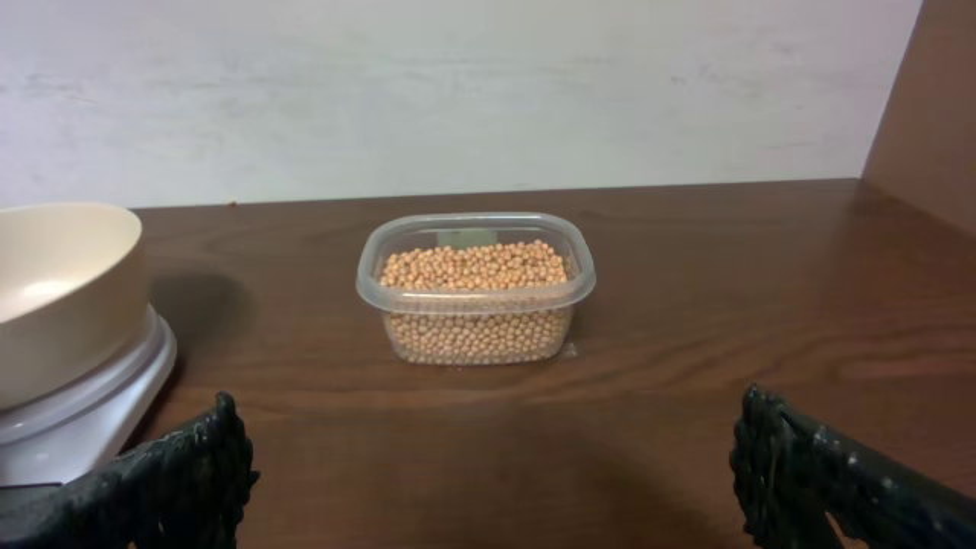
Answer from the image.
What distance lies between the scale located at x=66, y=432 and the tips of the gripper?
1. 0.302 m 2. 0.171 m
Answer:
1
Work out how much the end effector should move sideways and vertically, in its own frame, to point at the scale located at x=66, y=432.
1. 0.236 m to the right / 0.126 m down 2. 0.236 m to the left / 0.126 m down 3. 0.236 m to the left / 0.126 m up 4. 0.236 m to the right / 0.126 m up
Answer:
2
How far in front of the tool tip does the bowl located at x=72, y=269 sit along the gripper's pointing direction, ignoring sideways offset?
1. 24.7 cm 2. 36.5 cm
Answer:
1
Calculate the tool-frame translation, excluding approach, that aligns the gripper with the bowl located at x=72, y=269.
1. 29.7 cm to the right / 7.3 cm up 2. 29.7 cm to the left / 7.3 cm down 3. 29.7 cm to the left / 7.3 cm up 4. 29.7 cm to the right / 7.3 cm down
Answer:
2
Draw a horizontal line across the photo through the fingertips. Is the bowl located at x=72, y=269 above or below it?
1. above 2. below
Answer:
1
